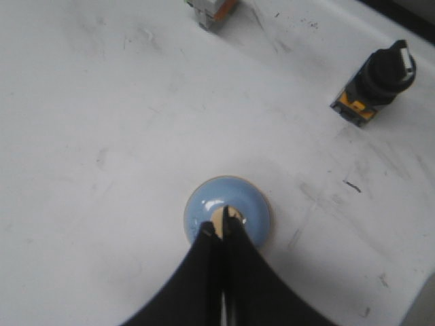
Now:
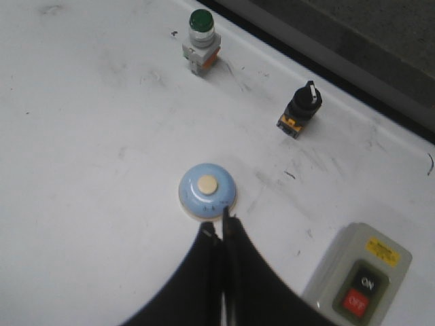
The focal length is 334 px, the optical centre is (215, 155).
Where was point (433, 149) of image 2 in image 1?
out of view
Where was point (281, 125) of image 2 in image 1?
[337, 106]
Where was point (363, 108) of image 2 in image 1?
out of view
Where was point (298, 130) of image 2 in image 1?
[367, 116]
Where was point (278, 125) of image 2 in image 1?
[333, 106]
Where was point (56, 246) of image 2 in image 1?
[16, 298]
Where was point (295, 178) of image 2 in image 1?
[360, 192]
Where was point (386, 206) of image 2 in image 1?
out of view
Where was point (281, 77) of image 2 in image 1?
[337, 28]
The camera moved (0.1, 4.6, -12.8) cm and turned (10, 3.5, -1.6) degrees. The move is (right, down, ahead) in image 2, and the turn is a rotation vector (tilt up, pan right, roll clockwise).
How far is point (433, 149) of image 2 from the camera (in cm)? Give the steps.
Same point in image 1: out of view, so can't triangulate
Depth by eye ≈ 39.4 cm
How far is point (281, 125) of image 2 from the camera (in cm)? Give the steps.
Same point in image 1: (337, 106)
Lens distortion: small
Corrected for the turn = (337, 106) rotated by (-10, -3.5, 1.6) degrees = (314, 168)
Disparity in y = 168 - 125 = 43 px
Pixels from centre = 168 - 155 = 13 px
Depth = (focal length · move down - pixels from centre · move ahead) / disparity = (334 · 4.6 - 13 · (-12.8)) / 43 = (1536.4 - (-166.4)) / 43 = 1702.8 / 43 = 39.6 cm
